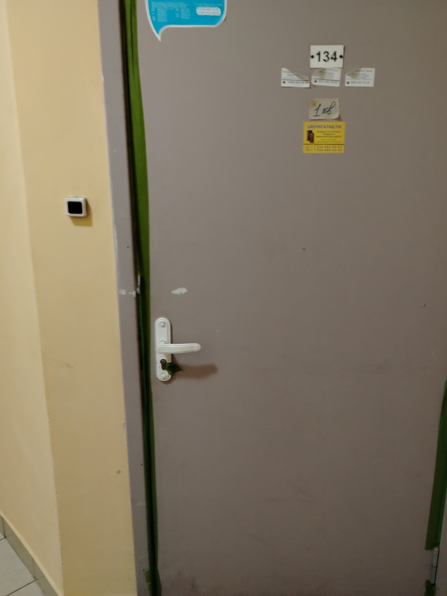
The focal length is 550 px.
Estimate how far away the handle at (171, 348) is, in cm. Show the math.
Edge pixels: (164, 317), (164, 382)
Real size ≈ 17.4 cm
Size in the image = 382 − 317 = 65 px
Distance from the camera = focal length × real size / size in the image = 550 × 17.4 / 65 = 147.2 cm
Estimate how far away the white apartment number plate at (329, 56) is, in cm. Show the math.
Edge pixels: (309, 54), (344, 54)
Real size ≈ 8.3 cm
Size in the image = 344 − 309 = 35 px
Distance from the camera = focal length × real size / size in the image = 550 × 8.3 / 35 = 130.4 cm
